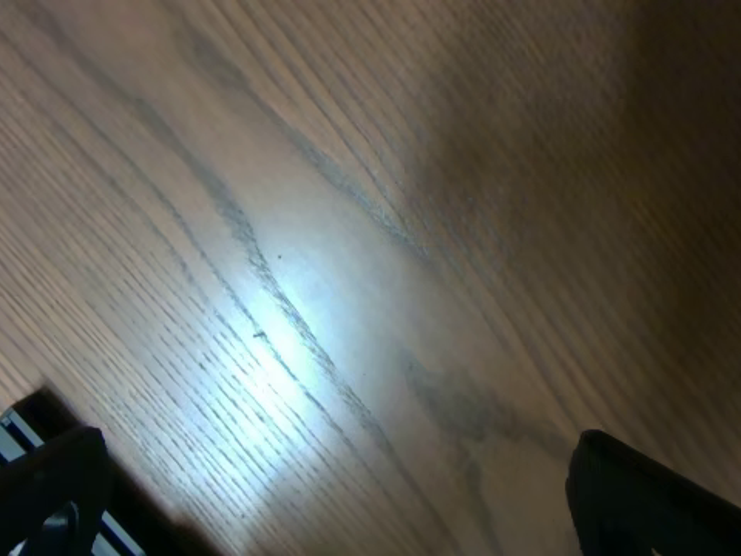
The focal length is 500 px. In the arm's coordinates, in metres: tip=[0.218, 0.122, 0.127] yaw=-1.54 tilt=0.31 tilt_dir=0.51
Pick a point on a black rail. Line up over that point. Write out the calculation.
Black rail: at (6, 433)
Where the gripper would land: (377, 299)
Offset right in the picture ~ -0.186 m
Offset up in the picture ~ -0.075 m
Picture right, in the arm's axes = (cos(yaw), sin(yaw)) = (cos(-1.54), sin(-1.54)) = (0.031, -1.000)
Picture up, in the arm's axes = (-sin(yaw), cos(yaw)) = (1.000, 0.031)
Move = offset right * picture right + offset up * picture up = -0.186 * (0.031, -1.000) + (-0.075) * (1.000, 0.031) = (-0.081, 0.184) m
Target = tip + move = (0.218, 0.122) + (-0.081, 0.184) = (0.137, 0.306) m
Distance to move = sqrt((-0.081)**2 + 0.184**2) = 0.201 m
Lined up before the move (within 0.02 m)? 0.201 >= 0.02, so no
